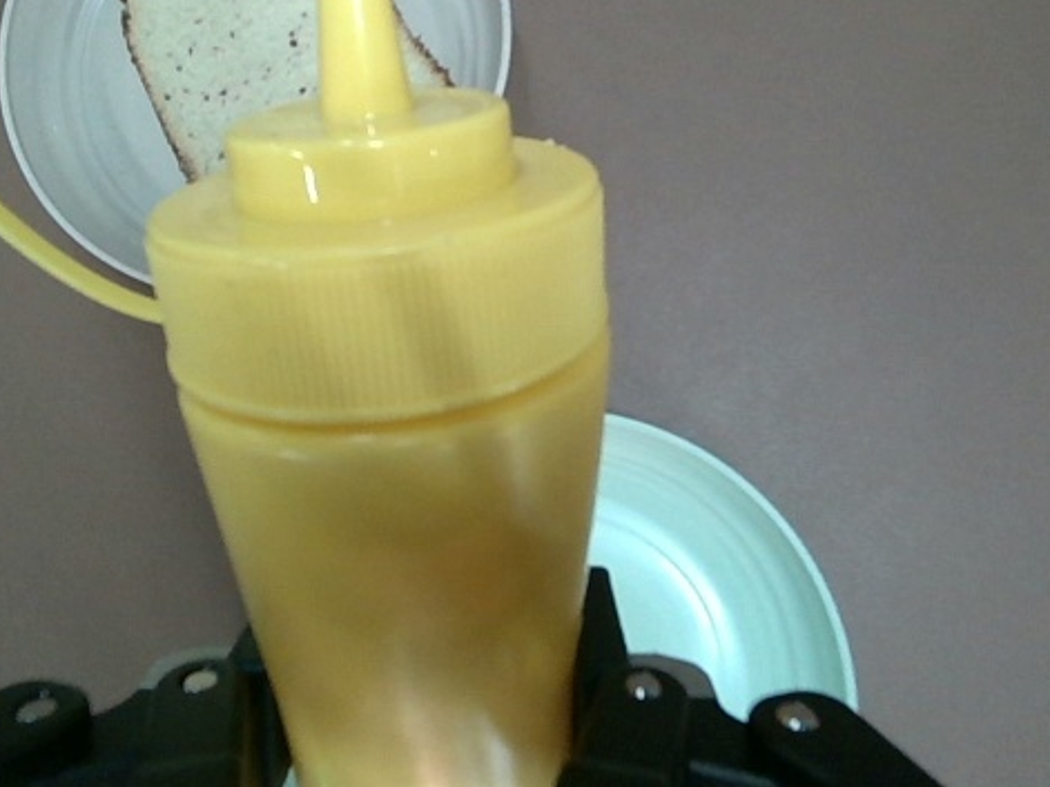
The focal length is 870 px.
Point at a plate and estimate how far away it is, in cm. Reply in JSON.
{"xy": [83, 128], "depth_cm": 34.5}
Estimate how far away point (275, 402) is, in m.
0.098
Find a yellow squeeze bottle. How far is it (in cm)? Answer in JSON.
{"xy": [380, 286], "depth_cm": 9.2}
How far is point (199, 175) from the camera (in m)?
0.331
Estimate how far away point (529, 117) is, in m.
0.344
